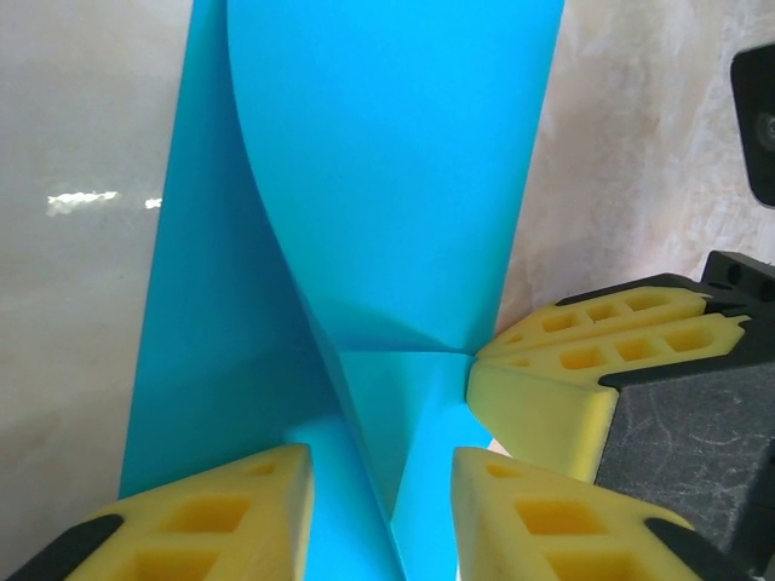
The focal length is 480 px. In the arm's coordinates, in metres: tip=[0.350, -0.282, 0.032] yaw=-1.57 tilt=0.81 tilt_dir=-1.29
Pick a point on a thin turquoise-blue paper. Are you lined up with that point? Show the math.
Thin turquoise-blue paper: pixel (378, 121)
Where the gripper would land if lowered straight down: (335, 439)
Gap right in the picture ≈ 0.011 m
Gap up in the picture ≈ 0.066 m
Picture right, in the arm's axes = (cos(yaw), sin(yaw)) = (cos(-1.57), sin(-1.57)) = (0.001, -1.000)
Picture up, in the arm's axes = (-sin(yaw), cos(yaw)) = (1.000, 0.001)
Move = gap right × picture right + gap up × picture up = 0.011 × (0.001, -1.000) + 0.066 × (1.000, 0.001) = (0.066, -0.011) m
Target = tip + move = (0.350, -0.282) + (0.066, -0.011) = (0.416, -0.293) m
Distance to move = √(0.066² + (-0.011)²) = 0.067 m
Lined up (within 0.02 m)? 0.067 ≥ 0.02, so no
